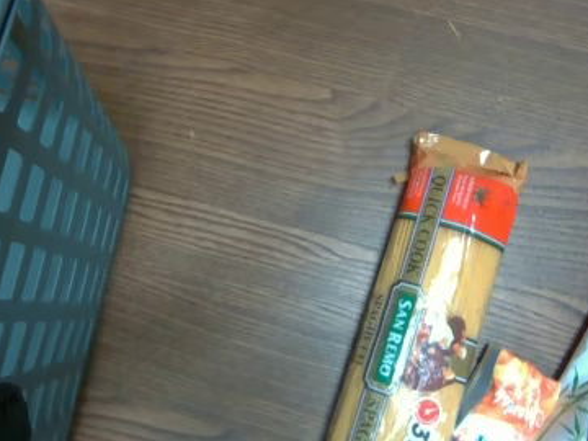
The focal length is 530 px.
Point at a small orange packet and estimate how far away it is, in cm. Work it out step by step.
Position in the image: (512, 396)
Endpoints: (468, 388), (539, 428)
Size in the image = √((539 - 468)² + (428 - 388)²) = 81 px
True size ≈ 5.6 cm
Distance from the camera = focal length · true size / size in the image = 530 · 5.6 / 81 = 36.6 cm
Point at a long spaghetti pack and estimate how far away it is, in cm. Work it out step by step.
Position in the image: (414, 358)
Endpoints: (362, 323), (476, 358)
Size in the image = √((476 - 362)² + (358 - 323)²) = 119 px
True size ≈ 8.5 cm
Distance from the camera = focal length · true size / size in the image = 530 · 8.5 / 119 = 37.9 cm
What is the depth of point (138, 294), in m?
0.42
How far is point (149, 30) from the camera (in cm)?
45.4
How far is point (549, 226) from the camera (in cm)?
42.6
